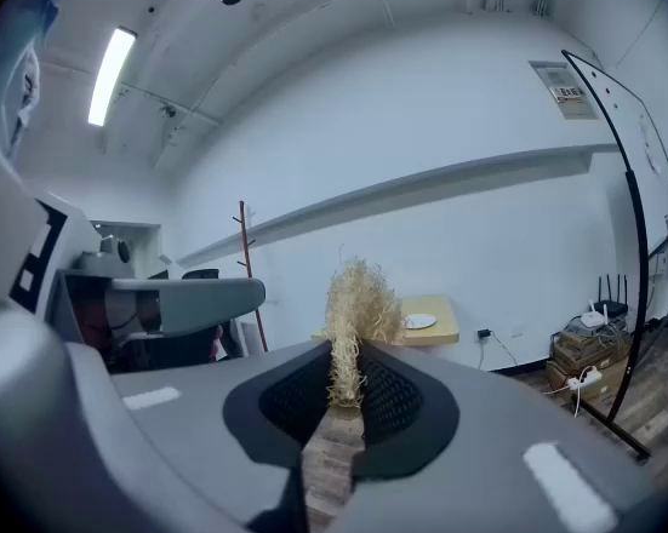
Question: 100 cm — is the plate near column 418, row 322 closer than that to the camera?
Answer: yes

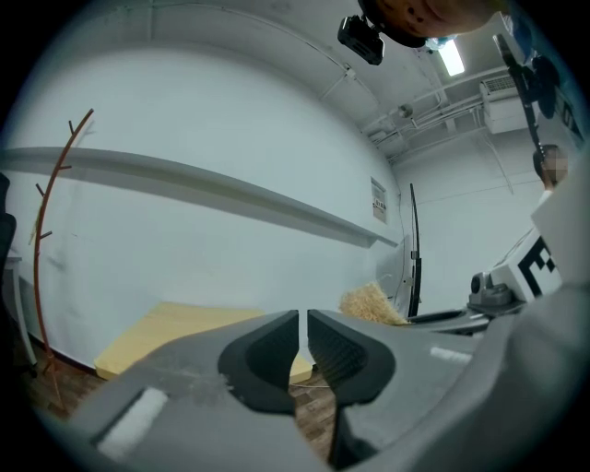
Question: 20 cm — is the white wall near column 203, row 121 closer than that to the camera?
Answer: no

